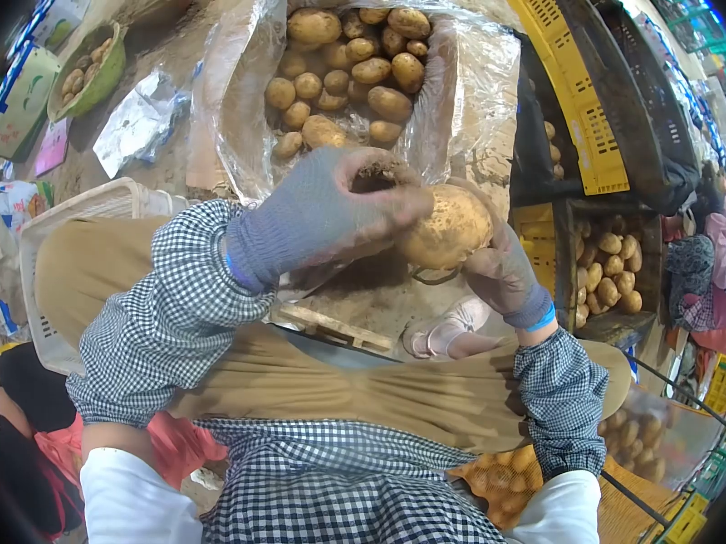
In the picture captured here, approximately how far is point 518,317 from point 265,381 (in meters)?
0.298

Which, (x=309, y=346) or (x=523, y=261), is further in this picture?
(x=309, y=346)

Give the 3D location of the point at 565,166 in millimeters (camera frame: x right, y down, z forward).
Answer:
(543, -281, 564)

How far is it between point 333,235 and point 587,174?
59.6 centimetres

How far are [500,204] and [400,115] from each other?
32.0 centimetres

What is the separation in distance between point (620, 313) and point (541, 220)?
59.5cm

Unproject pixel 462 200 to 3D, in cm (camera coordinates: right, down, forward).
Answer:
(7.6, -5.4, 19.9)

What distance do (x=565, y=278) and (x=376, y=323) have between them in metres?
0.470

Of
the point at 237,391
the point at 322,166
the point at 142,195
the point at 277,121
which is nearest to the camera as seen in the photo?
the point at 322,166

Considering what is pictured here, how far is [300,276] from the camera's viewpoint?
2.128ft

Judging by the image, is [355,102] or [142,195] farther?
[355,102]

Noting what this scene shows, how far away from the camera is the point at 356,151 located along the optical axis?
180 mm

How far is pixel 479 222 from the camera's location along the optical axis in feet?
0.677

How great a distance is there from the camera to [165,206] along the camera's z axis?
39.7 cm

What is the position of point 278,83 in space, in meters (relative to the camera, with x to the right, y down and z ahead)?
(-0.181, -0.399, 0.474)

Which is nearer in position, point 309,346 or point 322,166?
point 322,166

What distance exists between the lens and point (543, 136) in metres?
0.432

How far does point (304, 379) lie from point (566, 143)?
0.806 m

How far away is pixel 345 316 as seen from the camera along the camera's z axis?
26.46 inches

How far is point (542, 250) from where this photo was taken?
60.8 centimetres

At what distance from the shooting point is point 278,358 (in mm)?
344

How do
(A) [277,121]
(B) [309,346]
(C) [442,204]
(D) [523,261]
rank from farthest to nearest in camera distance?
(A) [277,121] > (B) [309,346] > (D) [523,261] > (C) [442,204]

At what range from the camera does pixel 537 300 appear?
251 mm
